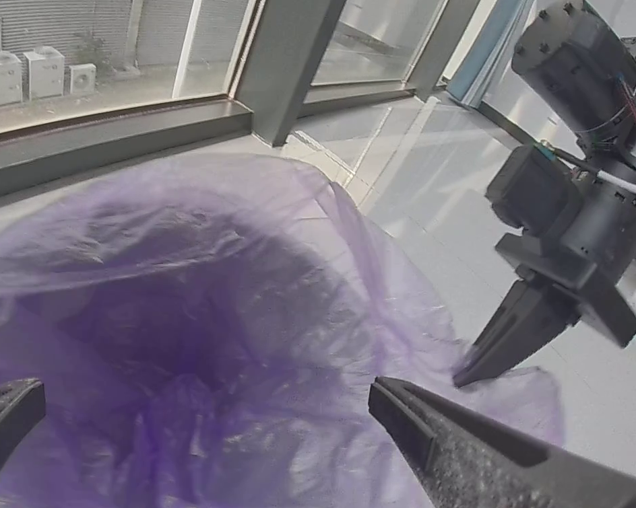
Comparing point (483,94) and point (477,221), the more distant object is point (483,94).
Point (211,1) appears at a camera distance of 54 cm.
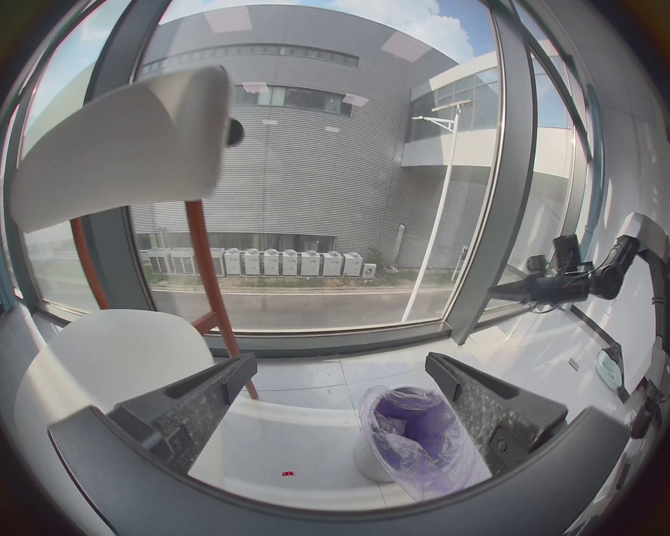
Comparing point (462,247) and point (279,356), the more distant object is point (462,247).
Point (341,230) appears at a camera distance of 55 cm.
